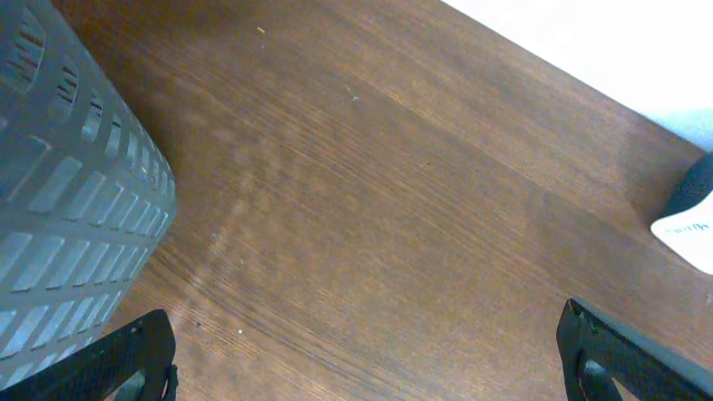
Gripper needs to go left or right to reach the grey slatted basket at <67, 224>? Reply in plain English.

Left for the grey slatted basket at <67, 224>.

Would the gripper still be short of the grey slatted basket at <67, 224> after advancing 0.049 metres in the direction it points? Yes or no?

yes

